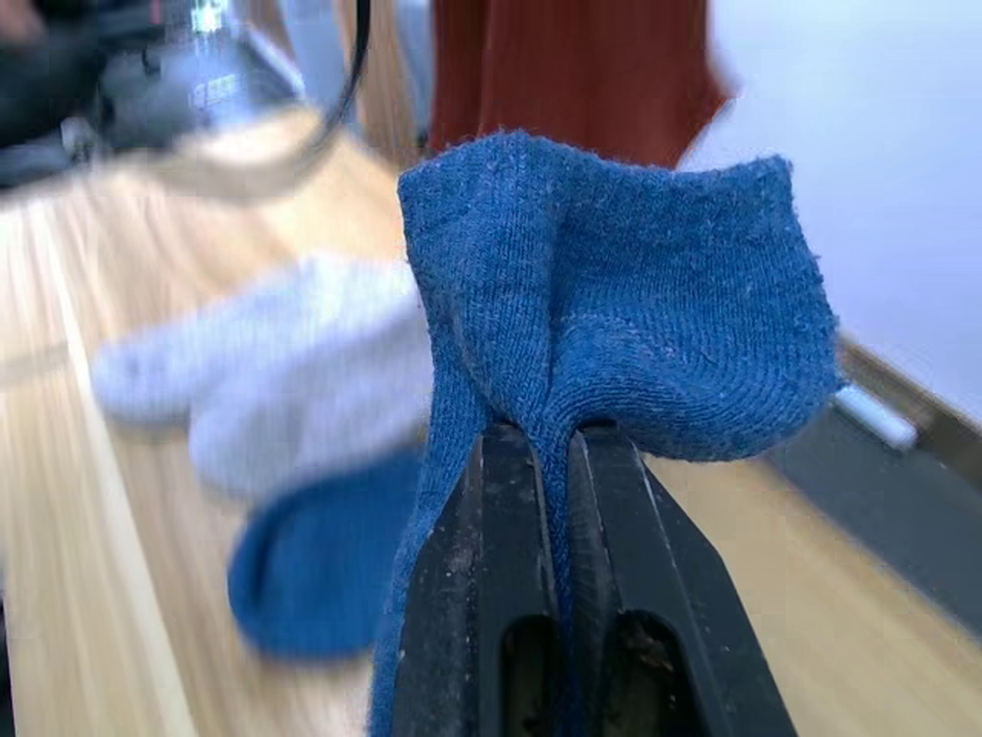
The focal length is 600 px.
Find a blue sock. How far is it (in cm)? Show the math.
Position in the image: (312, 564)
Endpoints: (287, 658), (338, 477)
Size in pixels = √((338 − 287)² + (658 − 477)²) = 188 px
Real size ≈ 7.6 cm
Depth = focal length × real size / size in pixels = 600 × 7.6 / 188 = 24.3 cm
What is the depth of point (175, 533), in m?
0.280
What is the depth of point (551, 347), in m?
0.103
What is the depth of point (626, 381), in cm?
9.6
